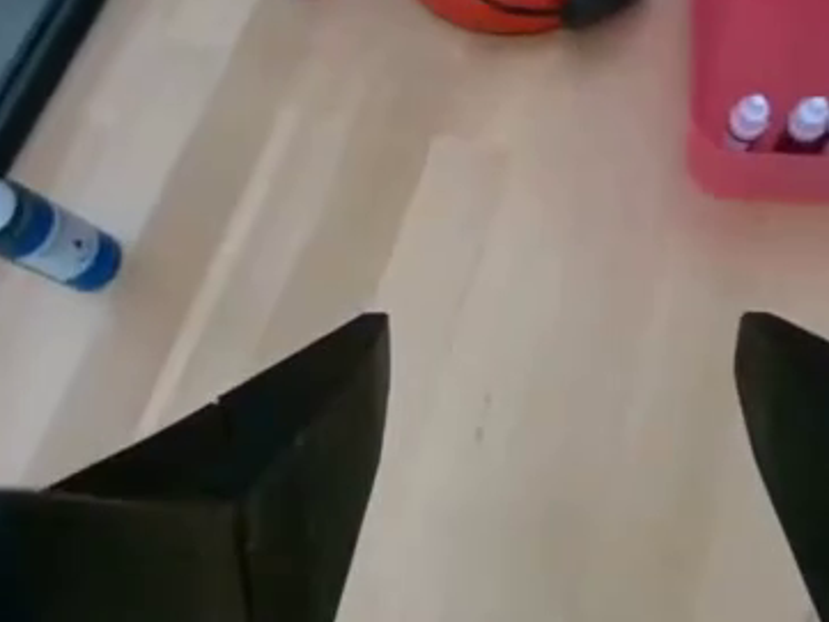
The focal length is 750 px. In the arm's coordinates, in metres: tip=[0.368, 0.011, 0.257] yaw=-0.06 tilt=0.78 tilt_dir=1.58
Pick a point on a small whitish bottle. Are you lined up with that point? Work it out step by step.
Small whitish bottle: pixel (752, 111)
Where the gripper would land, going straight down: (565, 494)
Error right in the image ≈ 0.098 m
Error up in the image ≈ 0.172 m
Image right, in the arm's axes = (cos(yaw), sin(yaw)) = (cos(-0.06), sin(-0.06)) = (0.998, -0.060)
Image up, in the arm's axes = (-sin(yaw), cos(yaw)) = (0.060, 0.998)
Move = error right × image right + error up × image up = 0.098 × (0.998, -0.060) + 0.172 × (0.060, 0.998) = (0.108, 0.166) m
Target = tip + move = (0.368, 0.011) + (0.108, 0.166) = (0.476, 0.177) m
Length of the move = √(0.108² + 0.166²) = 0.198 m
Lined up (within 0.02 m)? 0.198 ≥ 0.02, so no
